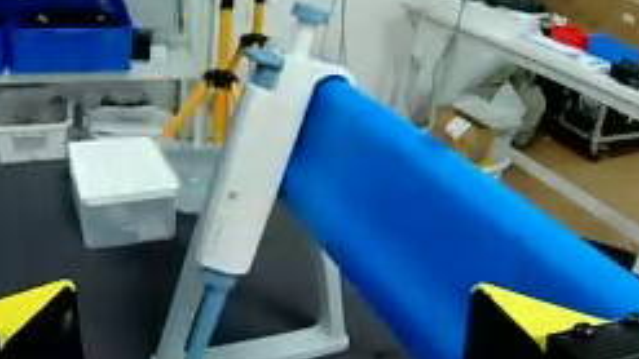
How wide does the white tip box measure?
~4.3 in

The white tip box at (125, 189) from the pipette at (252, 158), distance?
~12.2 in

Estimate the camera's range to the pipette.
~10.5 in

